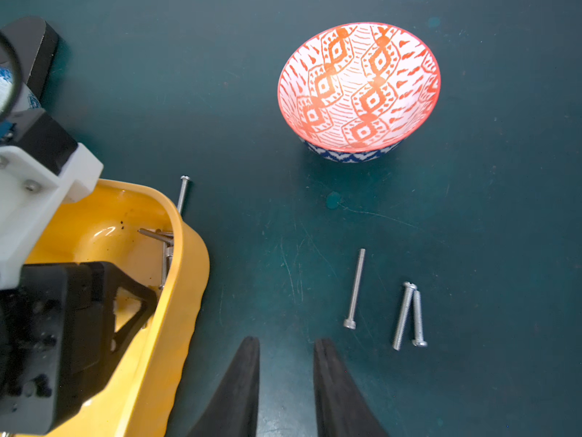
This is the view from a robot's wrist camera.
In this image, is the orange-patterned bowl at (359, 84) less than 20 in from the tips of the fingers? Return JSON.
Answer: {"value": true}
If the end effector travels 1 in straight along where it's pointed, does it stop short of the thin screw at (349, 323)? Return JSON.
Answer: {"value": true}
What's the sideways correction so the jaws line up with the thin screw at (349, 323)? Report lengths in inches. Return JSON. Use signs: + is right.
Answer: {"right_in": 2.0}
